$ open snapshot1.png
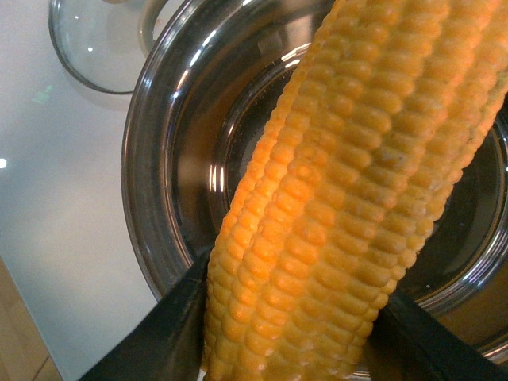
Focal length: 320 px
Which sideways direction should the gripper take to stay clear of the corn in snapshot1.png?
left
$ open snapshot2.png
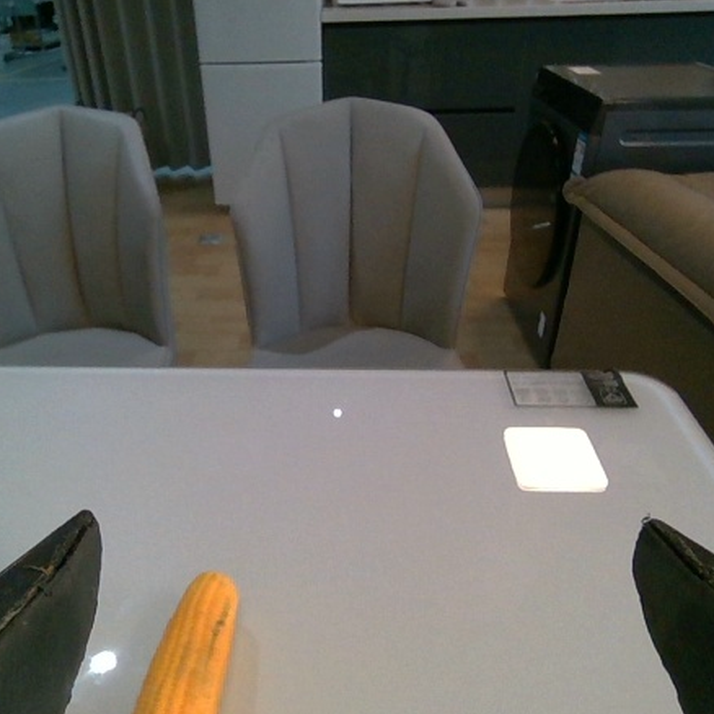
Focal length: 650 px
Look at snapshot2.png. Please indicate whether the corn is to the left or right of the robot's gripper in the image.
left
